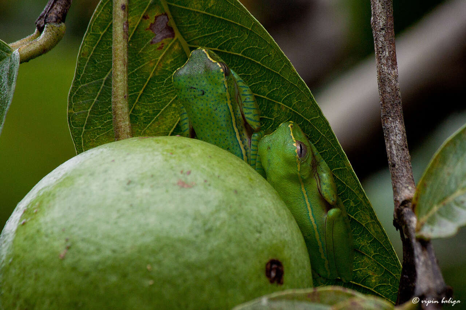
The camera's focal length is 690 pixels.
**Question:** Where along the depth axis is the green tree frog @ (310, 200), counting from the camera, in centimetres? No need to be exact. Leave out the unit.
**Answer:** 13

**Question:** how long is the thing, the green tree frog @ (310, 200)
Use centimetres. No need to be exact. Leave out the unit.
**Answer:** 3

